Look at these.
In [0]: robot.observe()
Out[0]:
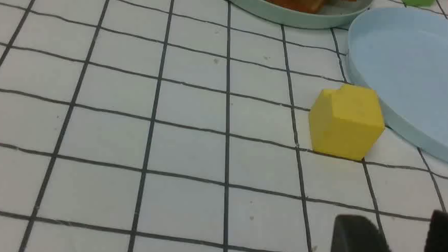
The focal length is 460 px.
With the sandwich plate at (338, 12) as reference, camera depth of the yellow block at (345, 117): closer.
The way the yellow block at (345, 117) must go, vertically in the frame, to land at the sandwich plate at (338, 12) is up.
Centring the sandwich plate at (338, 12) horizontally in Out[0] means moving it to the left.
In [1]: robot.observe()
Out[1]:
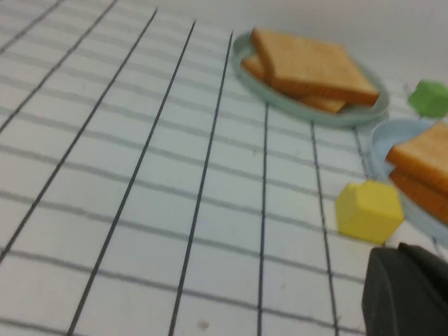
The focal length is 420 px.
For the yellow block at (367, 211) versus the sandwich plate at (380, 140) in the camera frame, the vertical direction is down.
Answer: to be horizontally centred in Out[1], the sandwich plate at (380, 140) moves left.
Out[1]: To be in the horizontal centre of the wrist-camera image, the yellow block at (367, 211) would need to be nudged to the left.
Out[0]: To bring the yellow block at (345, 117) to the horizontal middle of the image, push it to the left.
